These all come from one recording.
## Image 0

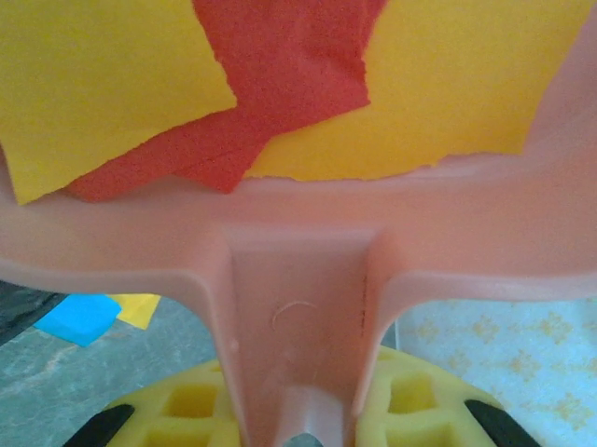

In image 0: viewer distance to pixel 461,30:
2.4 inches
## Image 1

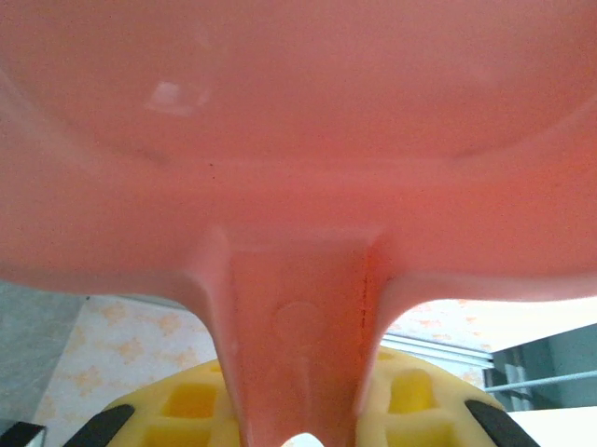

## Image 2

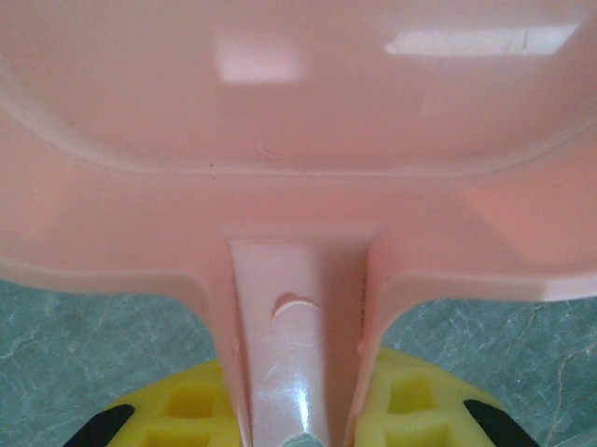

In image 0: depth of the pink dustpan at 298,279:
2.5 inches
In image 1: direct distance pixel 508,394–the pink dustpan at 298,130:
125.2 inches
